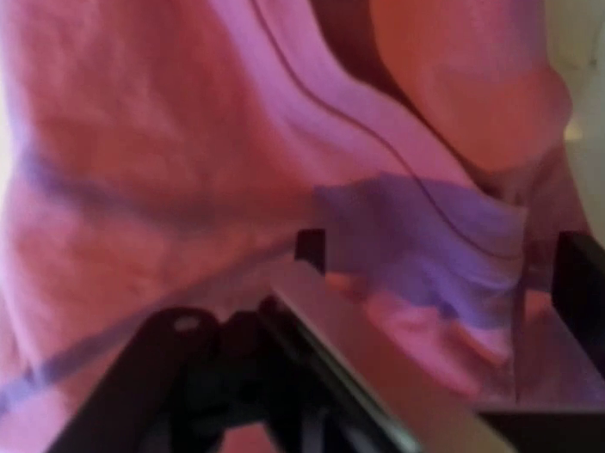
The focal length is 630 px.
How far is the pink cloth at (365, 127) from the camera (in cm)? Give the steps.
Actual size: about 14.7 cm
Edge pixels: (15, 165), (570, 106)
Apparent size = sqrt((570 - 15)^2 + (165 - 106)^2) = 558 px
Distance from the camera = focal length * actual size / apparent size = 630 * 14.7 / 558 = 16.6 cm
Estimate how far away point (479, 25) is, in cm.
15.7
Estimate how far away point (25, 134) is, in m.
0.167
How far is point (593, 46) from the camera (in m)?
0.163
